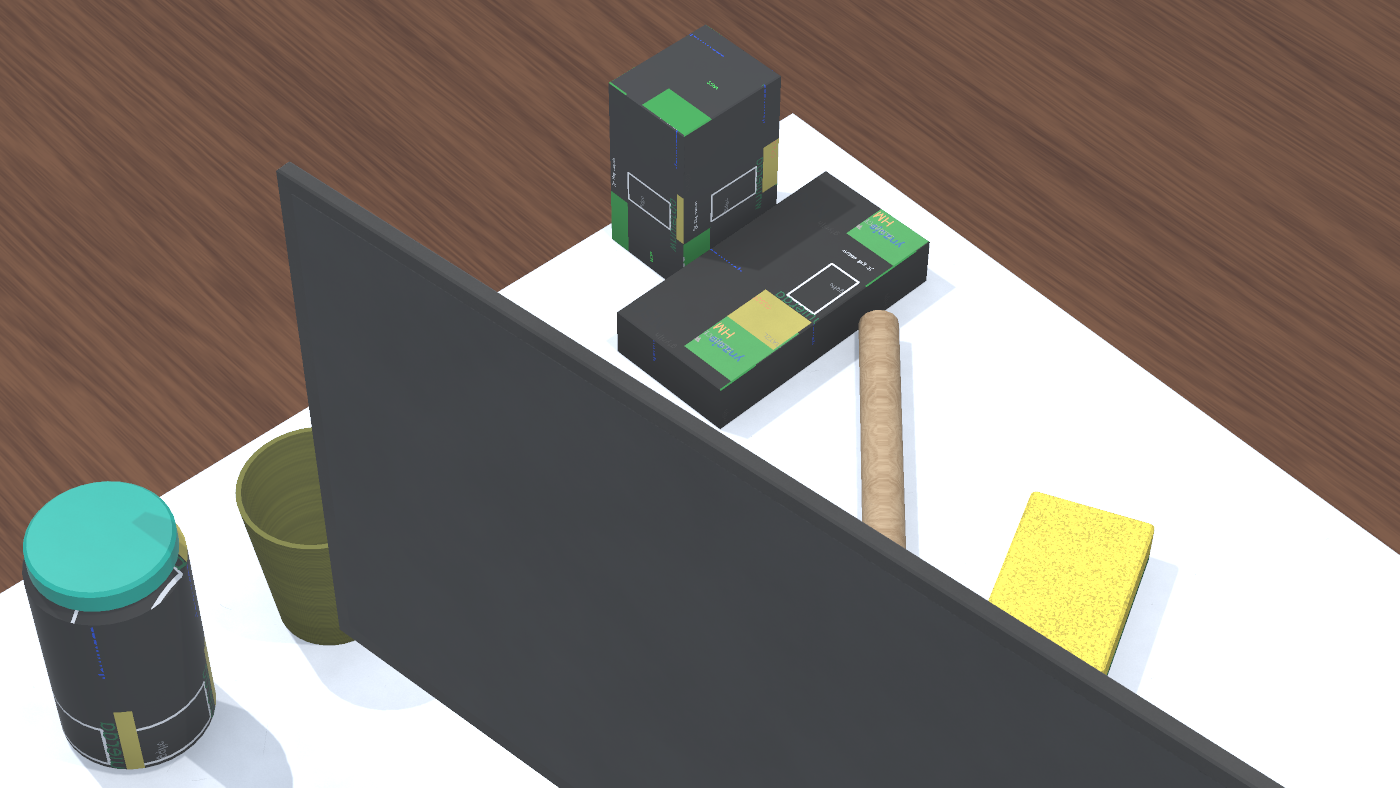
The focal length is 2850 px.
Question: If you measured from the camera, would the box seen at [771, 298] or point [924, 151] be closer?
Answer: the box seen at [771, 298]

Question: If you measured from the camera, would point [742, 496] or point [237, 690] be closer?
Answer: point [742, 496]

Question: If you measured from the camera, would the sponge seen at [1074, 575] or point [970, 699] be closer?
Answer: point [970, 699]

